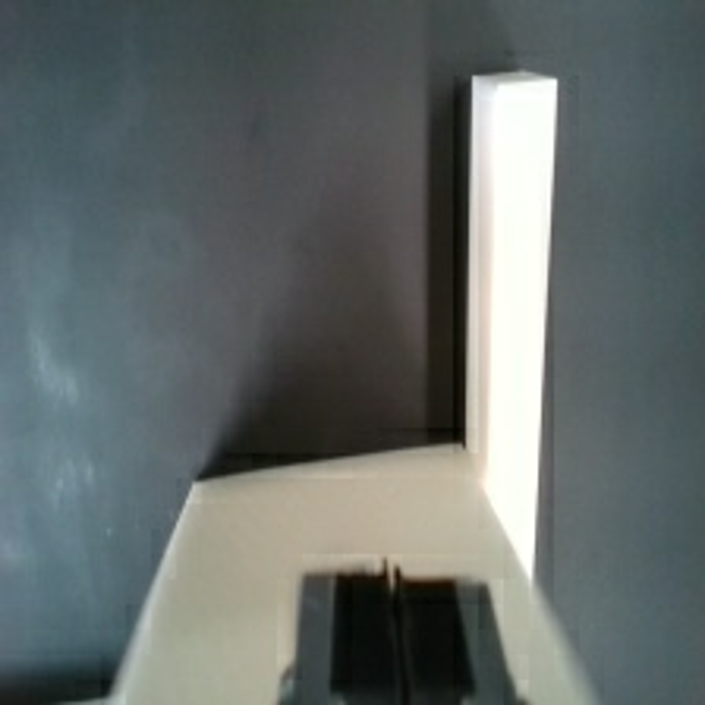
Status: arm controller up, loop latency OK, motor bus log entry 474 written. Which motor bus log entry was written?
Entry 474.
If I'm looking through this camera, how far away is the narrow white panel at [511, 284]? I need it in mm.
Approx. 180 millimetres.
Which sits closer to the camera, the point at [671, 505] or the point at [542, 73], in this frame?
The point at [542, 73].
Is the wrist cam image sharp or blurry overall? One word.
Blurry
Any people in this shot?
No, nobody in view.
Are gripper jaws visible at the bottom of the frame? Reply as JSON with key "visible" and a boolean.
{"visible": true}
